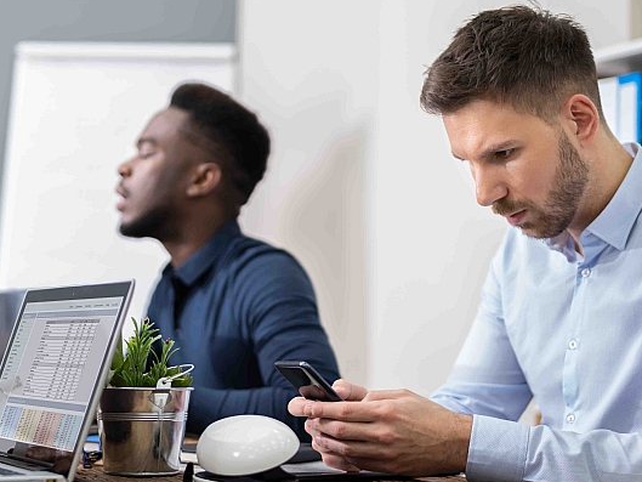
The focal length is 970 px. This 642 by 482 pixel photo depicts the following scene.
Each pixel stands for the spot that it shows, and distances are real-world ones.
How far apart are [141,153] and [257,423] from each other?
1.81 m

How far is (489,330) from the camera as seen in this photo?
1.73 metres

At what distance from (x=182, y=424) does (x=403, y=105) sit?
2.16 m

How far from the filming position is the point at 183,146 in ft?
8.99

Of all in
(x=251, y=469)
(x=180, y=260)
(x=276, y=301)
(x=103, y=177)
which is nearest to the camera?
(x=251, y=469)

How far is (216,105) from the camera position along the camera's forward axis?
2.84 meters

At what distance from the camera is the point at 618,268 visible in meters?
1.48

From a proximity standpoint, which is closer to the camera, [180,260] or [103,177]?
[180,260]

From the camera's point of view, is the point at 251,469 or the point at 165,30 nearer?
the point at 251,469

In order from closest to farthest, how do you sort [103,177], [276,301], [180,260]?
[276,301], [180,260], [103,177]

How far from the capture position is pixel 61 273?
3.49m

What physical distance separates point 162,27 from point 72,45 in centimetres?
46

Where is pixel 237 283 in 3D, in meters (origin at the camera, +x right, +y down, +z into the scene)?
(-0.20, 0.10, 2.31)

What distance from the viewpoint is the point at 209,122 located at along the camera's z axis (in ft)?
9.16

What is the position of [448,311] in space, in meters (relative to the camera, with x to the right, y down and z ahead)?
(0.39, 0.22, 2.99)

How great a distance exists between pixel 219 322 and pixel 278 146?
1.49 meters

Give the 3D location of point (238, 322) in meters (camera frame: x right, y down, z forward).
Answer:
(-0.19, 0.19, 2.25)

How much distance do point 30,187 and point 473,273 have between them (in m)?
1.69

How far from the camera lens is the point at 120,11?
3.98m

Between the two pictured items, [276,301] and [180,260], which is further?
[180,260]

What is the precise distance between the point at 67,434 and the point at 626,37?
212cm

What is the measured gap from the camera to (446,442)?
1181 millimetres

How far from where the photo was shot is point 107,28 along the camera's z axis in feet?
13.0
